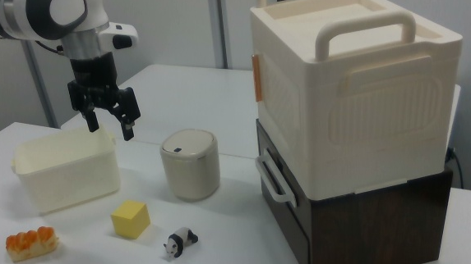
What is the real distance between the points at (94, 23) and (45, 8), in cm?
11.5
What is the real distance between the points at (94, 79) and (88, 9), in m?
0.121
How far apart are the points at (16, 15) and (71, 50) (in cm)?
12.7
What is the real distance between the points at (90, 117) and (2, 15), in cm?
27.7
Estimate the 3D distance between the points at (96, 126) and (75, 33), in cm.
22.4
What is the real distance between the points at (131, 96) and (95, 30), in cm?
12.9
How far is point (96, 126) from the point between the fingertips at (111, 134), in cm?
4.4
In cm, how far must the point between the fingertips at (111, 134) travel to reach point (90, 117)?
5.3
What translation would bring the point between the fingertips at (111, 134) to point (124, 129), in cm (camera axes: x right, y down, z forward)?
3.3, -0.5, -4.5
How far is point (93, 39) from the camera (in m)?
0.831
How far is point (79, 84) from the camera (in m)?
0.889
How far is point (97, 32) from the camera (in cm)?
83.0
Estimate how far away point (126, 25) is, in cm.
88.7
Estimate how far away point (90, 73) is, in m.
0.865
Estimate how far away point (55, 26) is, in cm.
73.9
